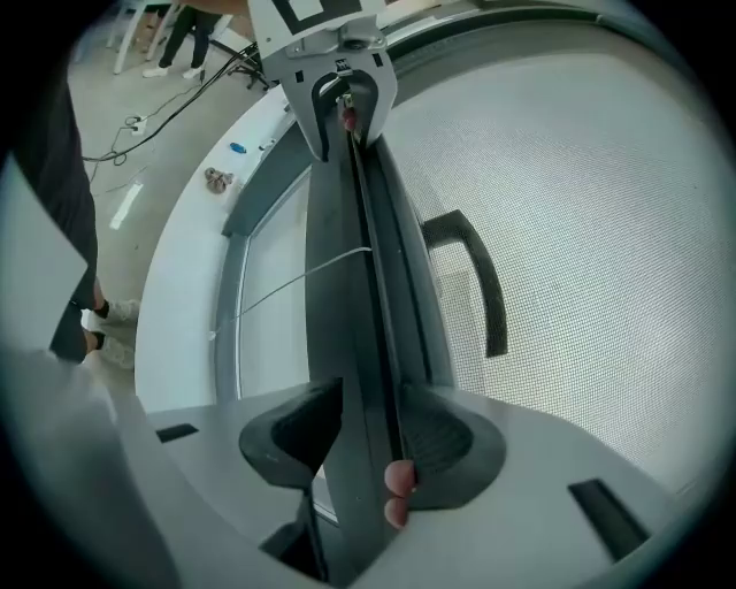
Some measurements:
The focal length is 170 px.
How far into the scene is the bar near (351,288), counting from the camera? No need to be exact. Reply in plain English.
130 millimetres.
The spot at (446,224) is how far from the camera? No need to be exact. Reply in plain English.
The camera is 148 millimetres from the spot at (446,224).
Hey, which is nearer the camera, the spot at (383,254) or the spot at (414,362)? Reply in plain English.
It looks like the spot at (414,362) is nearer.
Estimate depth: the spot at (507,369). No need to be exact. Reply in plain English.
Roughly 123 millimetres.
